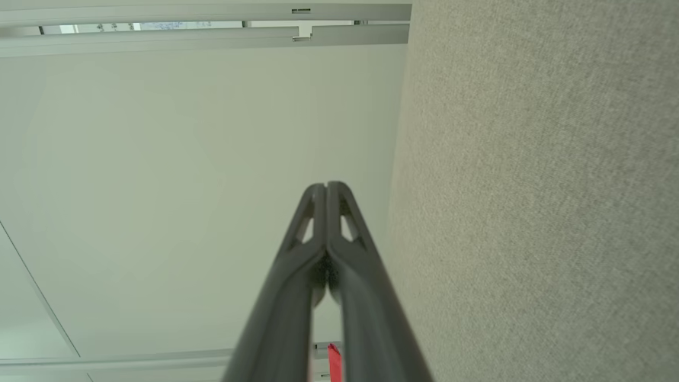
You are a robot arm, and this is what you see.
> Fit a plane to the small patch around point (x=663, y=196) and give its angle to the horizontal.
0°
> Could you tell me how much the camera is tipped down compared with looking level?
10°
